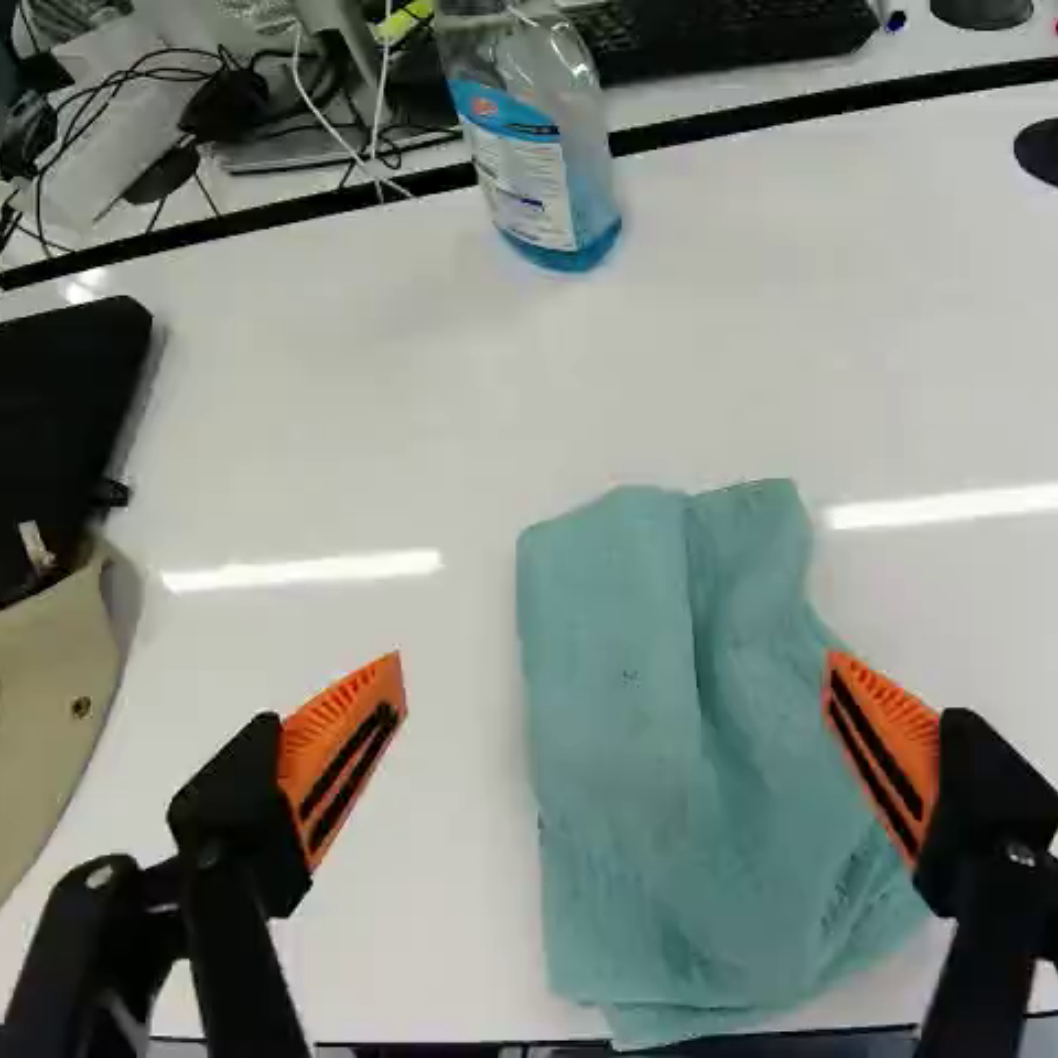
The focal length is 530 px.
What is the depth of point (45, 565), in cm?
33.5
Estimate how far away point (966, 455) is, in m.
0.31
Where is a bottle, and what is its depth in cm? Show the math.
Pixel: (536, 166)
Opposite edges: (470, 145), (602, 109)
Size in the image = sqrt((602 - 470)^2 + (145 - 109)^2) = 137 px
Real size ≈ 9.3 cm
Distance = focal length * real size / size in the image = 530 * 9.3 / 137 = 36.0 cm
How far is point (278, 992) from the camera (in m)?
0.08
